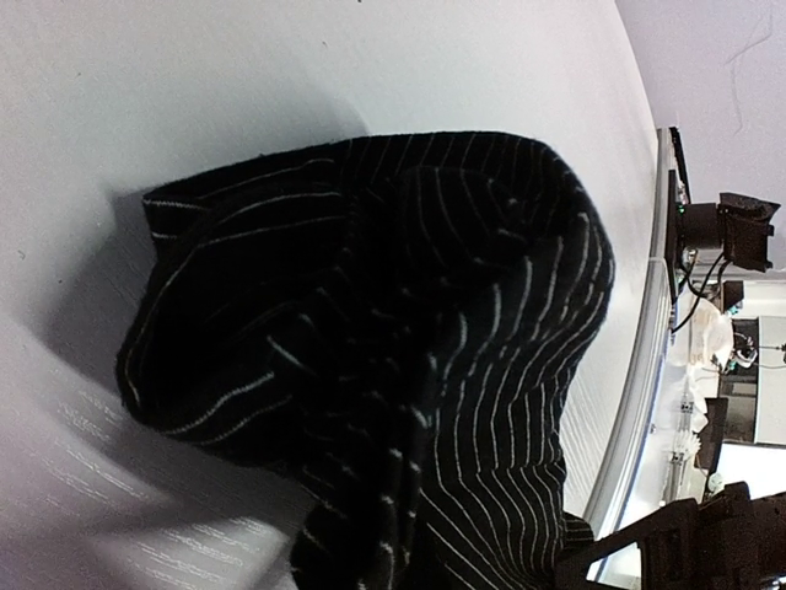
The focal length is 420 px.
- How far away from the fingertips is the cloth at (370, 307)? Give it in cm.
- 5.5 cm
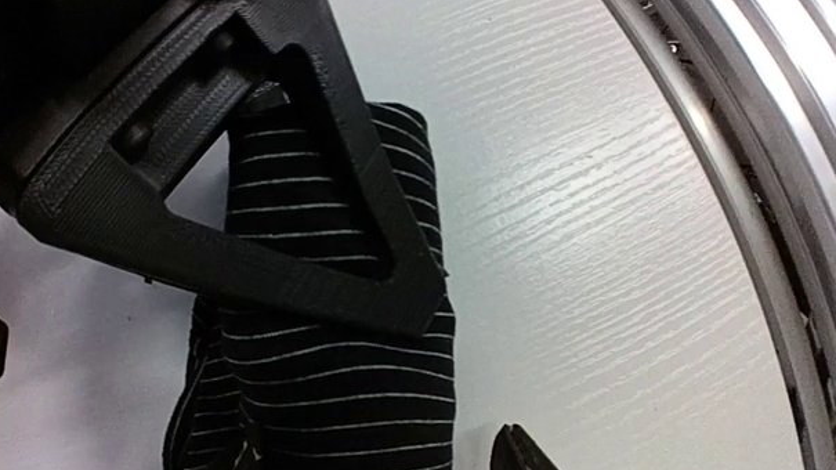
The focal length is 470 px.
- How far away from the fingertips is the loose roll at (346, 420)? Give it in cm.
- 1.4 cm
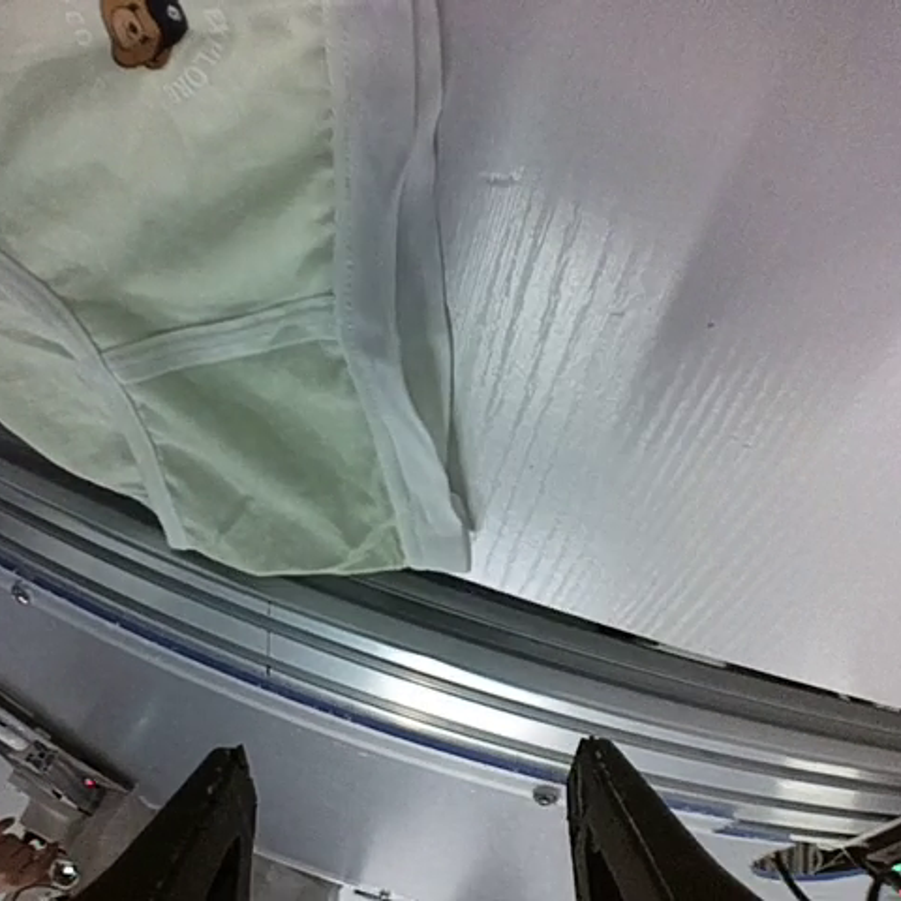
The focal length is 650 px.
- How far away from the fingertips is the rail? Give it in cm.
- 10.8 cm
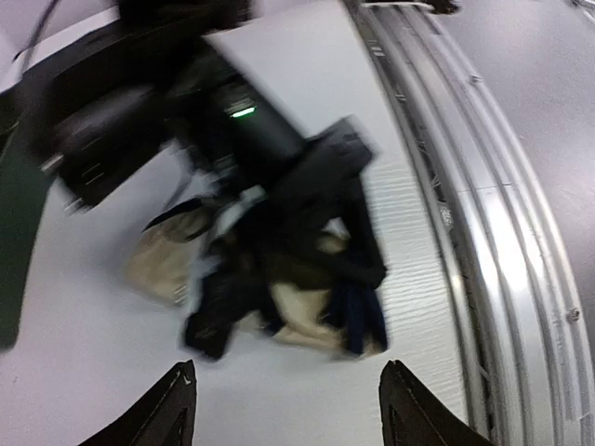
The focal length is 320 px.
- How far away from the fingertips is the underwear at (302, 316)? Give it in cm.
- 11.8 cm
